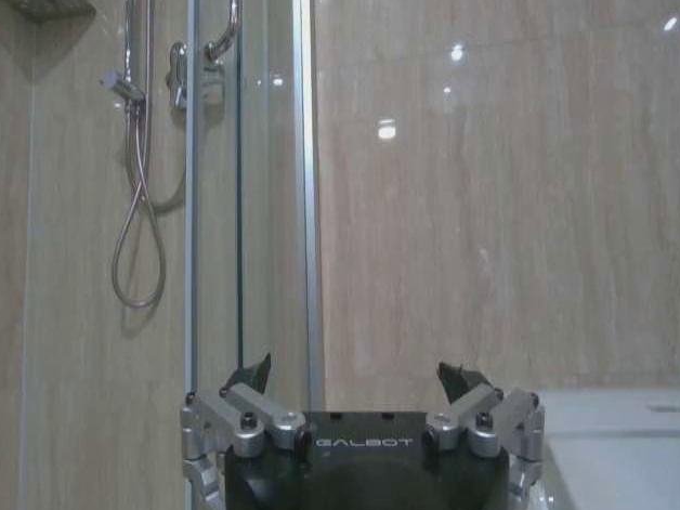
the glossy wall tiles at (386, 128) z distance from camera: 913 mm
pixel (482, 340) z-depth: 822 mm
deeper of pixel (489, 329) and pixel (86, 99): pixel (86, 99)
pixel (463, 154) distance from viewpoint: 874 mm
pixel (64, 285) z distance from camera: 975 mm
